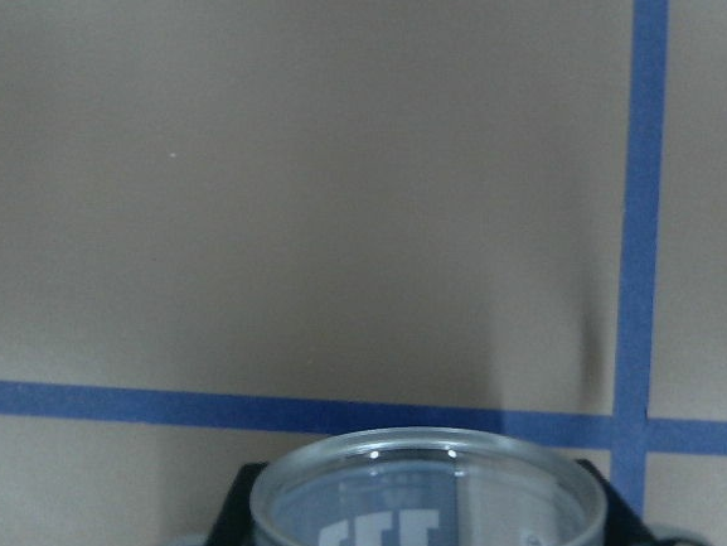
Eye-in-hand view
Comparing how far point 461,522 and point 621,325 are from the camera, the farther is point 621,325.
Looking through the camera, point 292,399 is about 0.169 m away.
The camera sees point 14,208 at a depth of 0.171 m.
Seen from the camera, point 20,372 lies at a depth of 0.171 m.
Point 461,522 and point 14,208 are 0.152 m apart.
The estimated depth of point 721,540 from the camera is 0.166 m.
